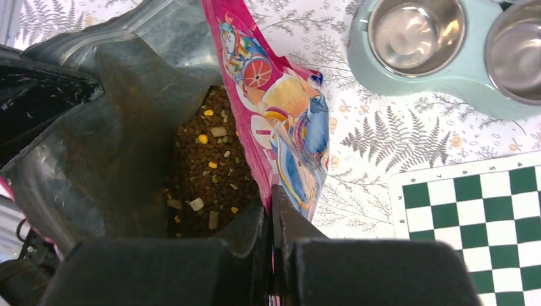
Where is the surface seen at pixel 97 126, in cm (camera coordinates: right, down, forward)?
(-11.8, -2.0, 18.5)

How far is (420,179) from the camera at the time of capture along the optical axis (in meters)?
0.414

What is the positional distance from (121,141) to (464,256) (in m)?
0.487

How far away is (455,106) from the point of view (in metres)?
0.399

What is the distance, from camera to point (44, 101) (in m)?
0.144

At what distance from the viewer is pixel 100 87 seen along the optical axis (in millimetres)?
167

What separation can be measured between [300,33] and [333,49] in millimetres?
56

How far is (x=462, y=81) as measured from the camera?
1.155 ft

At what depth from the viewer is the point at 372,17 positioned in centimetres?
35.4

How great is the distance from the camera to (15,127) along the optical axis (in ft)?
0.451

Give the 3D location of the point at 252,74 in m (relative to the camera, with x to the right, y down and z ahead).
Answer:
(-0.013, -0.052, 0.174)

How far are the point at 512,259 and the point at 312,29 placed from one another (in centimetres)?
45.7

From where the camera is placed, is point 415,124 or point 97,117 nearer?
point 97,117

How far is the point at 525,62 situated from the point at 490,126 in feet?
0.298

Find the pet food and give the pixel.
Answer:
(207, 159)

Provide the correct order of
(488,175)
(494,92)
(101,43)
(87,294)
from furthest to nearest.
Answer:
(488,175)
(494,92)
(101,43)
(87,294)

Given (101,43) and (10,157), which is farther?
(101,43)

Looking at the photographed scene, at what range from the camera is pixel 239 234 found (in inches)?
3.22
